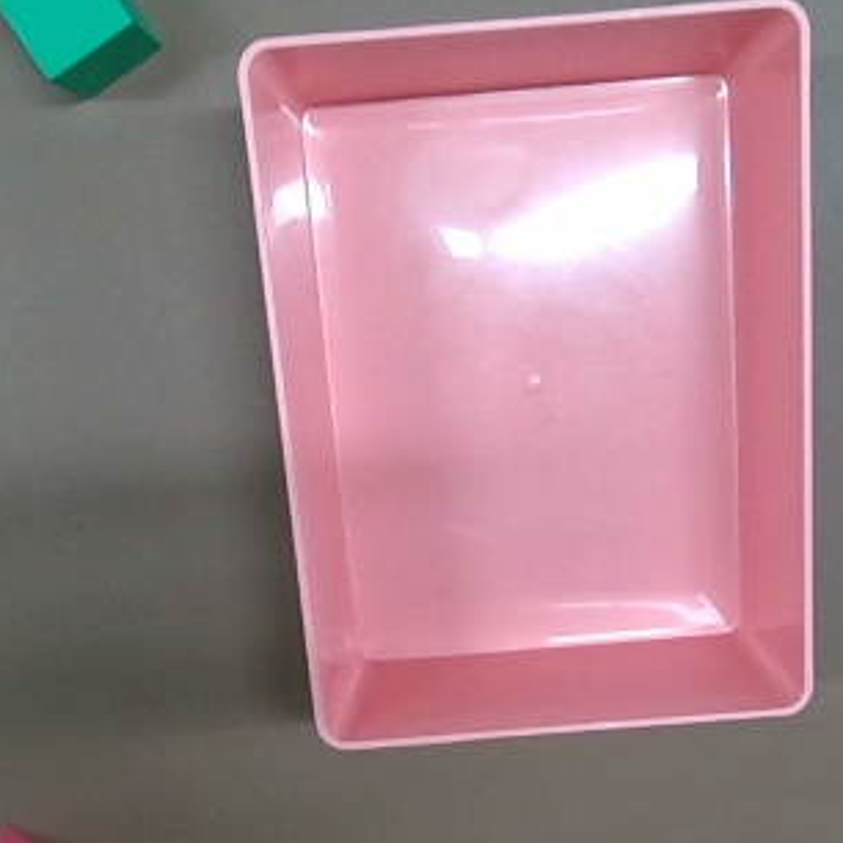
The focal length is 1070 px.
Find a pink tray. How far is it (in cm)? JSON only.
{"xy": [538, 227], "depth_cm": 55.1}
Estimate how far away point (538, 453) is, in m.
0.581
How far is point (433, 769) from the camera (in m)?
0.625
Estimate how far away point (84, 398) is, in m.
0.572
